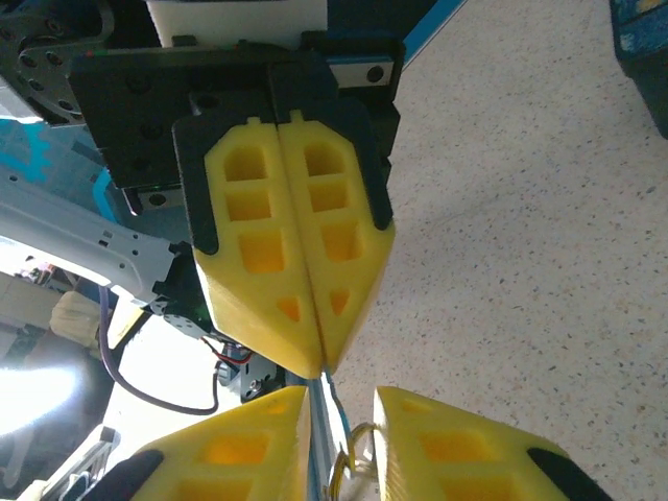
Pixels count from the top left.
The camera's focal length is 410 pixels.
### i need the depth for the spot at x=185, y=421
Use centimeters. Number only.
57.6

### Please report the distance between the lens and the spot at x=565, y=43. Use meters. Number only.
0.358

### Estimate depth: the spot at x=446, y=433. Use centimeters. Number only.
7.1

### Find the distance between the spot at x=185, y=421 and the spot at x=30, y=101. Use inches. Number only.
19.2

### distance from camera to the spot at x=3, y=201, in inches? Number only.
13.6

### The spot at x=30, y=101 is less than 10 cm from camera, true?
no

